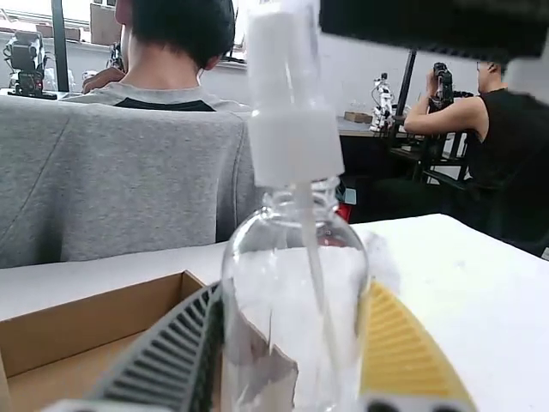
Question: How far is pixel [176, 229] to pixel [290, 341]? Use inches. Round it. Leave out the unit.
Answer: 16

Question: For this photo, is pixel [366, 134] or pixel [319, 384] closer to the camera?
Answer: pixel [319, 384]

Question: Work out whether pixel [263, 348] or pixel [166, 395] is the more distant one.
Answer: pixel [263, 348]

